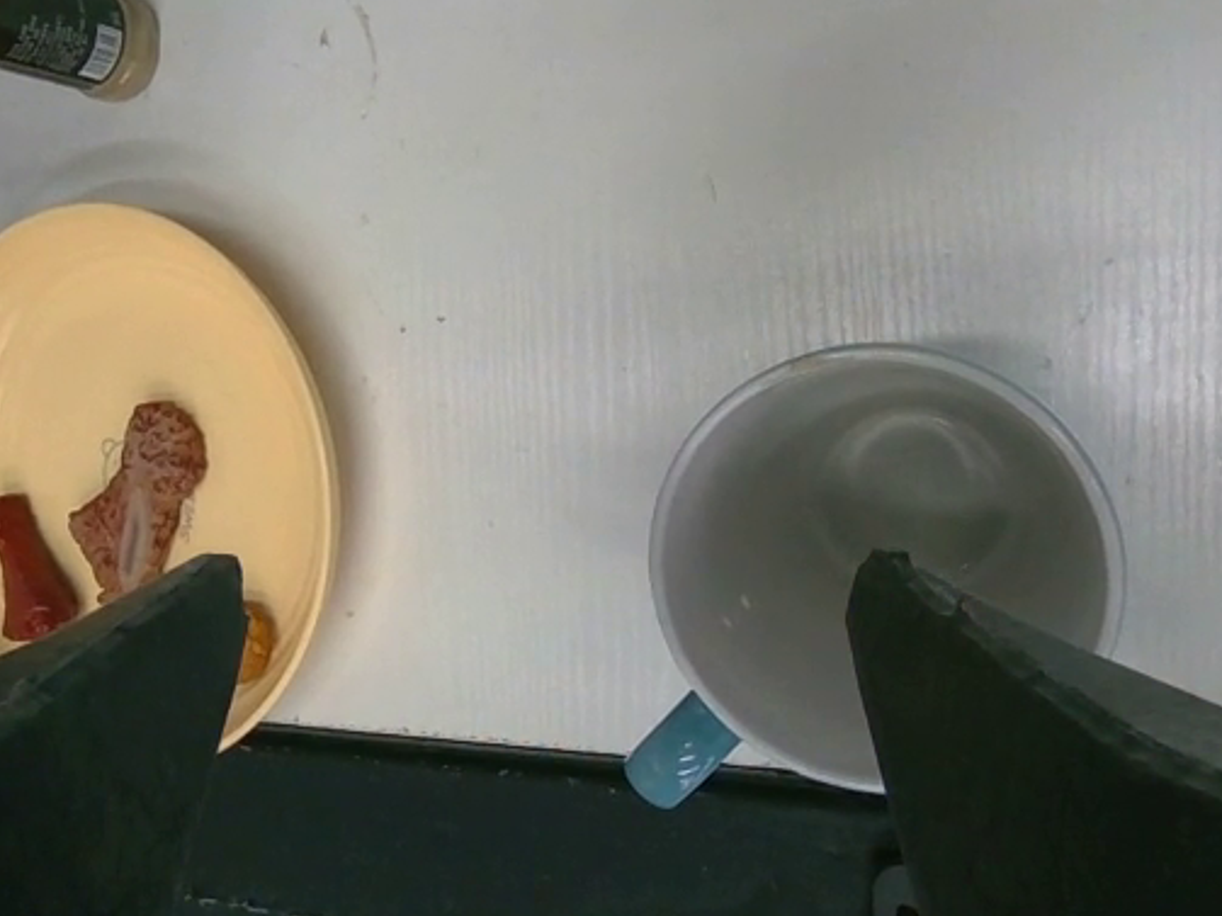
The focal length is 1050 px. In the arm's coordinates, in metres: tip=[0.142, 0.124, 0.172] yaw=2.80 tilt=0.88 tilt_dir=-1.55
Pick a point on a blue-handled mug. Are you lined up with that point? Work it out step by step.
Blue-handled mug: pixel (878, 448)
Where the gripper would land if lowered vertically: (670, 517)
Error right in the picture ≈ 0.027 m
Error up in the picture ≈ 0.007 m
Picture right, in the arm's axes = (cos(yaw), sin(yaw)) = (cos(2.80), sin(2.80)) = (-0.942, 0.335)
Picture up, in the arm's axes = (-sin(yaw), cos(yaw)) = (-0.335, -0.942)
Move = error right * picture right + error up * picture up = 0.027 * (-0.942, 0.335) + 0.007 * (-0.335, -0.942) = (-0.028, 0.002) m
Goal = tip + move = (0.142, 0.124) + (-0.028, 0.002) = (0.114, 0.126) m
Length of the move = sqrt((-0.028)^2 + 0.002^2) = 0.028 m
Lined up (within 0.02 m)? 0.028 >= 0.02, so no
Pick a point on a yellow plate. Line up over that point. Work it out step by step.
Yellow plate: pixel (100, 317)
Where the gripper would land if lowered vertically: (670, 517)
Error right in the picture ≈ -0.248 m
Error up in the picture ≈ 0.048 m
Picture right, in the arm's axes = (cos(yaw), sin(yaw)) = (cos(2.80), sin(2.80)) = (-0.942, 0.335)
Picture up, in the arm's axes = (-sin(yaw), cos(yaw)) = (-0.335, -0.942)
Move = error right * picture right + error up * picture up = -0.248 * (-0.942, 0.335) + 0.048 * (-0.335, -0.942) = (0.218, -0.128) m
Goal = tip + move = (0.142, 0.124) + (0.218, -0.128) = (0.360, -0.004) m
Length of the move = sqrt(0.218^2 + (-0.128)^2) = 0.253 m
Lined up before the move (within 0.02 m)? 0.253 >= 0.02, so no
